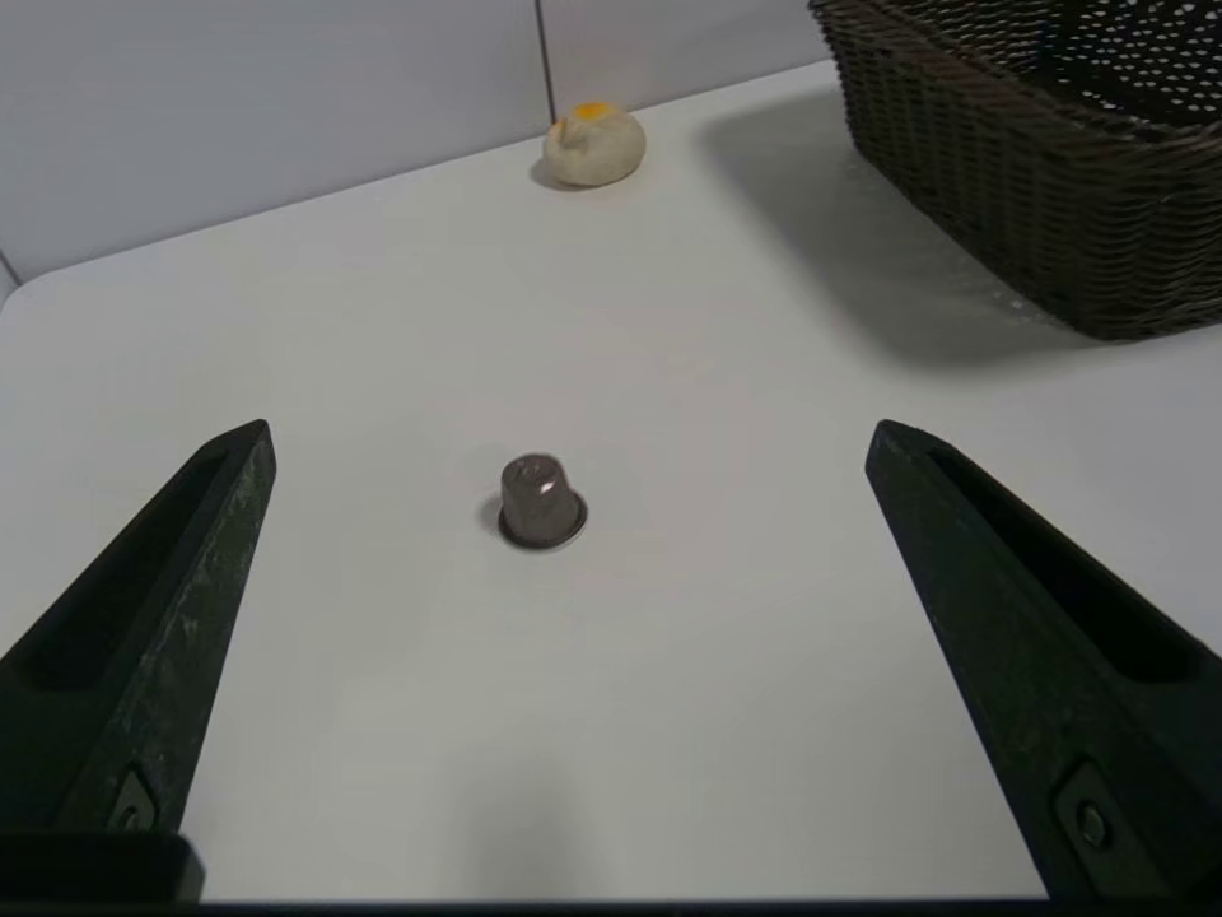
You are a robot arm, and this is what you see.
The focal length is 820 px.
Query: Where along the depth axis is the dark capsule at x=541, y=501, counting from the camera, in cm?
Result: 30.9 centimeters
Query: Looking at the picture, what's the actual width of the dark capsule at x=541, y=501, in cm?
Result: 3.3 centimeters
